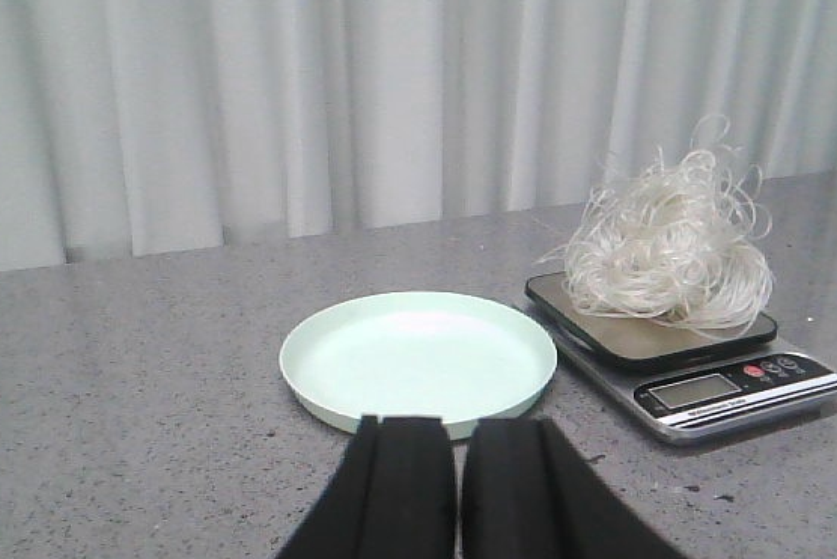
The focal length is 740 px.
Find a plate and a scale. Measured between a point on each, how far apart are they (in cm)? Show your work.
Plate: at (461, 360), depth ≈ 51.4 cm
Scale: at (694, 390), depth ≈ 44.7 cm
Offset across the image ≈ 14.1 cm
Depth offset = 51.4 - 44.7 = 6.7 cm
Straight-line distance = √(offset across the image² + depth offset²) = √(14.1² + 6.7²) = 15.6 cm
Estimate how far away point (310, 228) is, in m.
0.77
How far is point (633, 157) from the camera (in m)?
0.91
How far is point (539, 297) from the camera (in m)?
0.54
